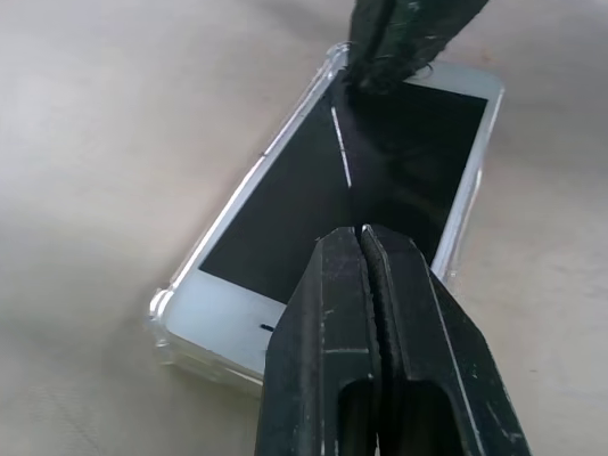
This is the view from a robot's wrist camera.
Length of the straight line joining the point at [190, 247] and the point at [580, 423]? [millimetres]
Around 99 mm.
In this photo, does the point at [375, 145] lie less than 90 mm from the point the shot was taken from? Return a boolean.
False
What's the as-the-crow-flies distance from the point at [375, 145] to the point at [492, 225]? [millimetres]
Around 40 mm.
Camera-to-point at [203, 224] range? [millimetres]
Around 120 mm.
